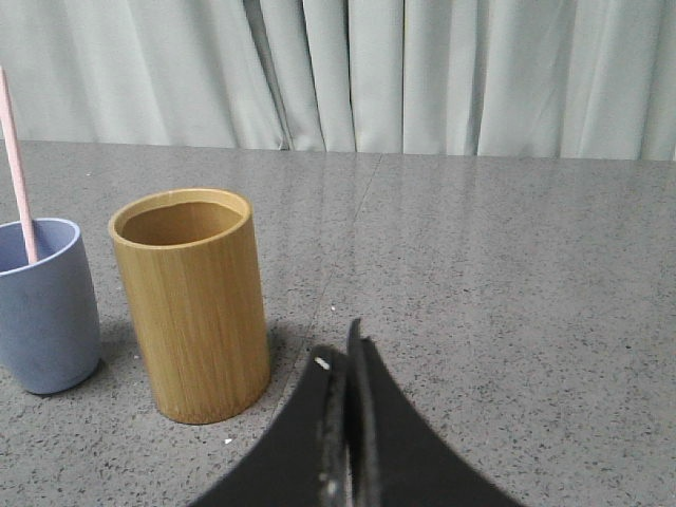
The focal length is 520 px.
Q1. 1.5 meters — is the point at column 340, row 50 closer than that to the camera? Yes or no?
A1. Yes.

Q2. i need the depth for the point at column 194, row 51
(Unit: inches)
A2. About 30.4 inches from the camera.

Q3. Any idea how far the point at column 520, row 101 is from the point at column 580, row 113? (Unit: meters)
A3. Looks like 0.081 meters.

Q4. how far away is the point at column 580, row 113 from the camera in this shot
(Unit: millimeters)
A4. It's about 707 millimeters away.

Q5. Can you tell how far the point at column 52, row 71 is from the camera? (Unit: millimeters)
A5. Maybe 839 millimeters.

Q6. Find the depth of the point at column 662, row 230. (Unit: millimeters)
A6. Looks like 535 millimeters.

